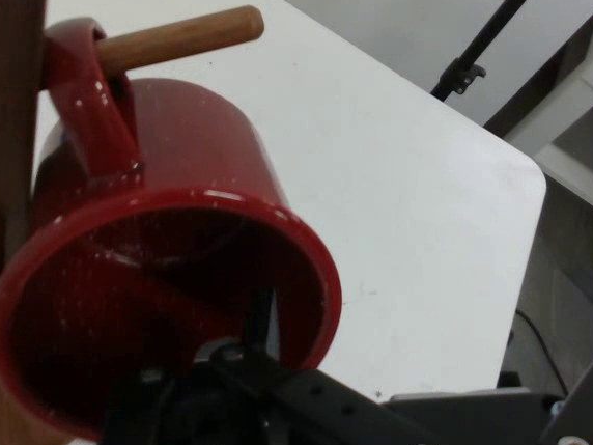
Report the depth value at the rack peg @ x=184, y=34.
[a] 17.0 centimeters [b] 10.0 centimeters
Answer:
a
What's the distance from my viewpoint to the spot at x=430, y=144?
[a] 16.2 centimeters [b] 8.5 centimeters [c] 58.5 centimeters [d] 30.8 centimeters
Answer:
c
Find the depth of the spot at x=254, y=271.
[a] 25.6 centimeters [b] 37.5 centimeters
Answer:
a
Work out how far the spot at x=588, y=121 is from the camera's viewpoint.
[a] 121.3 centimeters [b] 84.7 centimeters
Answer:
a
What is the true 3D distance from the spot at x=254, y=271 to the rack peg @ x=184, y=34?
[a] 11.2 centimeters [b] 17.4 centimeters
Answer:
a
Find out if the spot at x=445, y=229 is farther than 90 centimeters from the camera
[a] No [b] Yes
Answer:
a
Which one's nearer, the spot at x=317, y=151 or the spot at x=87, y=267?
[a] the spot at x=87, y=267 [b] the spot at x=317, y=151
Answer:
a
What is the distance between the spot at x=588, y=121 and the spot at x=317, y=151, measured point to point?
[a] 33.3 centimeters [b] 20.4 centimeters [c] 54.2 centimeters [d] 88.3 centimeters
Answer:
d
